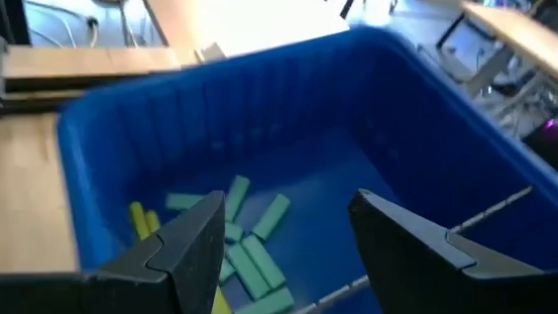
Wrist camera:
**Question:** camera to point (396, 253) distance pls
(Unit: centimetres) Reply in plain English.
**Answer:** Point (396, 253) appears at a camera distance of 8.0 centimetres.

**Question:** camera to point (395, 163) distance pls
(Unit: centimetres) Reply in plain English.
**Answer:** Point (395, 163) appears at a camera distance of 51.1 centimetres.

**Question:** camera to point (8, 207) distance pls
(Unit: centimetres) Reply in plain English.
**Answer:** Point (8, 207) appears at a camera distance of 41.7 centimetres.

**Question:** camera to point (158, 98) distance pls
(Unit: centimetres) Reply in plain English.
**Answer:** Point (158, 98) appears at a camera distance of 36.1 centimetres.

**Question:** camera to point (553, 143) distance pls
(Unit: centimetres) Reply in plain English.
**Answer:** Point (553, 143) appears at a camera distance of 235.8 centimetres.

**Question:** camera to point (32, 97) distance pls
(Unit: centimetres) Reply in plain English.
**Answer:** Point (32, 97) appears at a camera distance of 51.8 centimetres.

